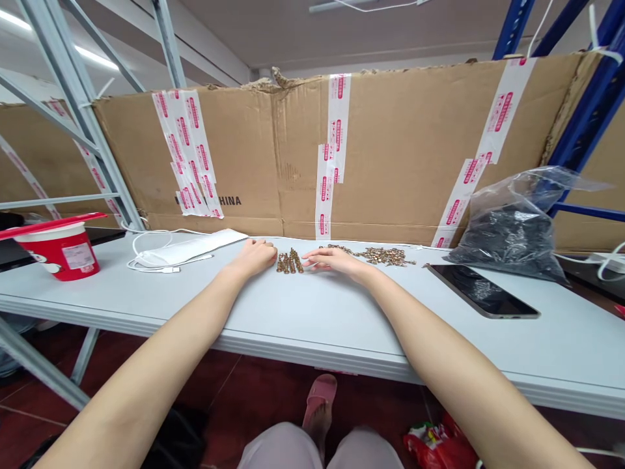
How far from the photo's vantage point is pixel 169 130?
0.524 m

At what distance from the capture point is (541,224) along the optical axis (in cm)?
37.6

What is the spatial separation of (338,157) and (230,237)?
0.412 metres

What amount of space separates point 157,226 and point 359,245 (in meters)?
0.694

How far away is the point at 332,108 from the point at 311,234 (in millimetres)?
402

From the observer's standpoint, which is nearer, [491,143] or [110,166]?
[491,143]

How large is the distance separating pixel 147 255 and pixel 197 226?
0.224m

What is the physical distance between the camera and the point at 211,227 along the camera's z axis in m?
0.667

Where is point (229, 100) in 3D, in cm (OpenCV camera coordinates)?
(-19.3, -41.4, 47.1)

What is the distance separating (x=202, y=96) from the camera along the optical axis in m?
0.474

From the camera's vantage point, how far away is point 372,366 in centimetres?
23.7

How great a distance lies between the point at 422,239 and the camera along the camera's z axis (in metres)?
0.557

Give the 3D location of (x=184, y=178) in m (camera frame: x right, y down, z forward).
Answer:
(-0.376, -0.215, 0.592)

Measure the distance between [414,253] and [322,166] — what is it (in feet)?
1.202

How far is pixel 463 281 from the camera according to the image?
481 mm

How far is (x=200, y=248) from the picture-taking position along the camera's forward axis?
0.518 m

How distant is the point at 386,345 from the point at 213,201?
0.618m

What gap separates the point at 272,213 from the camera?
602 mm

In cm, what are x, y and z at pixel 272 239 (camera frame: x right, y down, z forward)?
(-12.0, 2.2, 60.9)
